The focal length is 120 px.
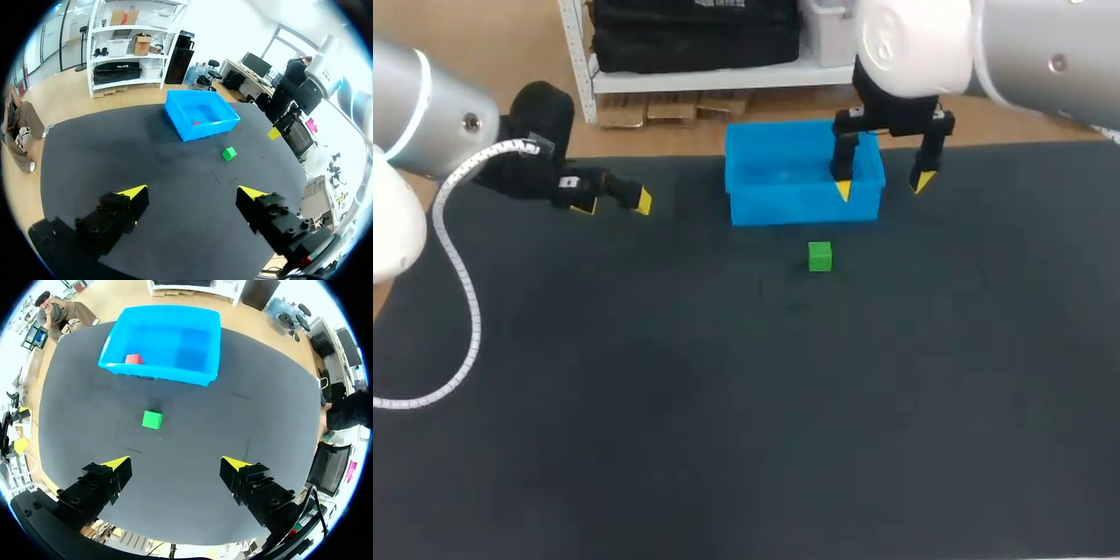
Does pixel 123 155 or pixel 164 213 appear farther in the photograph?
pixel 123 155

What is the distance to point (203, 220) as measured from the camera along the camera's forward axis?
0.236 metres

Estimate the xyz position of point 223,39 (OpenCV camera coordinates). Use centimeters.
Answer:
(63.0, -206.8, 174.5)

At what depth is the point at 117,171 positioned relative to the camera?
0.779 feet

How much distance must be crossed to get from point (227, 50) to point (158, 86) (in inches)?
66.52

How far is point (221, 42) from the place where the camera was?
1.789 metres

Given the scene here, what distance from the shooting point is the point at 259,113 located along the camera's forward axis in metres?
0.751

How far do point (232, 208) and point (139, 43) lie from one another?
165.3 cm

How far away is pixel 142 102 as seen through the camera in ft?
4.693

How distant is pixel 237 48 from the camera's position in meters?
2.053

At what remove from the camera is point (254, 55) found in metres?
1.890

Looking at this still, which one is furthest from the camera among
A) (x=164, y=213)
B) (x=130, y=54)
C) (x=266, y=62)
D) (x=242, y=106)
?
(x=266, y=62)

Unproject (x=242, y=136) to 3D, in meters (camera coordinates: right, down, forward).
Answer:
(0.208, -0.025, 0.481)

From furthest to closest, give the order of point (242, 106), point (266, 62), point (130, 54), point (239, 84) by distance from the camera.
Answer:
1. point (239, 84)
2. point (266, 62)
3. point (130, 54)
4. point (242, 106)

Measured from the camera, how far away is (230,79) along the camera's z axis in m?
2.511

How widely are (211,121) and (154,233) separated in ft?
1.323

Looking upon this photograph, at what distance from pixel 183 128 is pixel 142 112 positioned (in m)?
0.155

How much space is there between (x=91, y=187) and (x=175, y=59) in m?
1.949

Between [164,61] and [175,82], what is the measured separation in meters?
0.479

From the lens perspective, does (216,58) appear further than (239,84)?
No

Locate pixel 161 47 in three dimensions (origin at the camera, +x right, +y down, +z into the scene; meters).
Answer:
(-0.453, -1.399, 1.362)

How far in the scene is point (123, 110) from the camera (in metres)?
0.348
